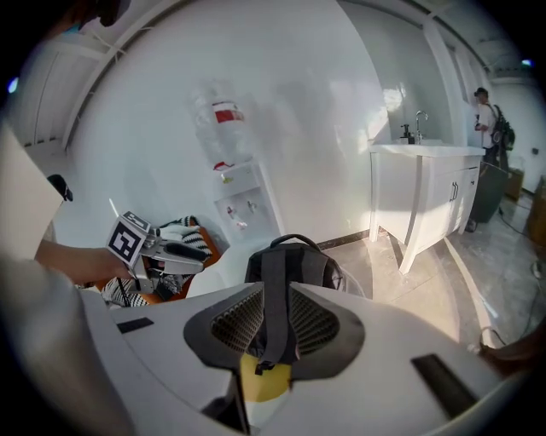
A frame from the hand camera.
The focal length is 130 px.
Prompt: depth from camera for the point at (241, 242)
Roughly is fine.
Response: I'd say 27 inches.

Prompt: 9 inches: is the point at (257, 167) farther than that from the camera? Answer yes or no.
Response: yes

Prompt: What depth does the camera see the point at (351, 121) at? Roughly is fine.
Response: 26 inches, roughly.

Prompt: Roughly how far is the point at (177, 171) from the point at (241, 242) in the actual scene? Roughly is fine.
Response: ~29 inches

